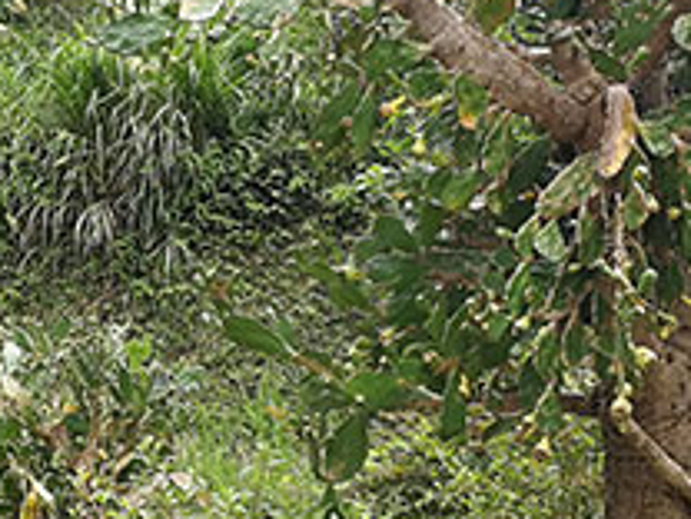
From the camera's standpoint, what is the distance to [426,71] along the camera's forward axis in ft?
7.77

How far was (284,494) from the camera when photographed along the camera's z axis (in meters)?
3.98

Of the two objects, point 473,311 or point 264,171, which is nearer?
point 473,311

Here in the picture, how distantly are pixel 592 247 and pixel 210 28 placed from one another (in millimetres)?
670

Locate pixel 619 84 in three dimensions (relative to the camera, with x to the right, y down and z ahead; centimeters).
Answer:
(43, -28, 240)

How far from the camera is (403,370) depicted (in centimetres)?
264

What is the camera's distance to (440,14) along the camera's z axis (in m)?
2.40

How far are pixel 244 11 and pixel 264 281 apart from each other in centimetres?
605

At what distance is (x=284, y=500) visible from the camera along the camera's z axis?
12.2 ft

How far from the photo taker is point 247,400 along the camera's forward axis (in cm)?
727

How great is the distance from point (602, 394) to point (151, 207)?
6.13 meters

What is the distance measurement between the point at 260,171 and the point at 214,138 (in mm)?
362

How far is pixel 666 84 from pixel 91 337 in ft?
7.76

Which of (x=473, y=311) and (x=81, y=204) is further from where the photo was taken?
(x=81, y=204)

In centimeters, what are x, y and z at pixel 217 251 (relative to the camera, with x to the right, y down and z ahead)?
(-74, -5, 842)

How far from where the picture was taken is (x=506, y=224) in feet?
8.52

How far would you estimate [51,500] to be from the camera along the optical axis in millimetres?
3878

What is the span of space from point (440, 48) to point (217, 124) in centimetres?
648

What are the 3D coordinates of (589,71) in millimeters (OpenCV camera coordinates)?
(403, -314, 2523)

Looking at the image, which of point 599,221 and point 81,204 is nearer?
point 599,221

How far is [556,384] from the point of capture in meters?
2.44
